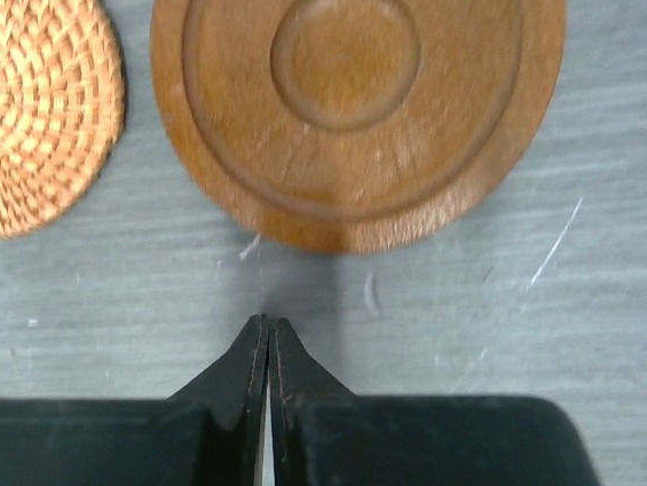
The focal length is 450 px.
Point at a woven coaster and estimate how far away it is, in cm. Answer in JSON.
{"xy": [20, 80], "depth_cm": 13.9}
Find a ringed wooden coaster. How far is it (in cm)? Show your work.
Pixel: (347, 120)
Opposite edges: (164, 122), (539, 122)
Size in the image = 539 - 164 = 375 px
Actual size ≈ 10.2 cm
Depth = focal length × actual size / size in the image = 450 × 10.2 / 375 = 12.2 cm
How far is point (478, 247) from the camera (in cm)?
13.5
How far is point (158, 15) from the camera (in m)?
0.123
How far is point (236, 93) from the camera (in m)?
0.127
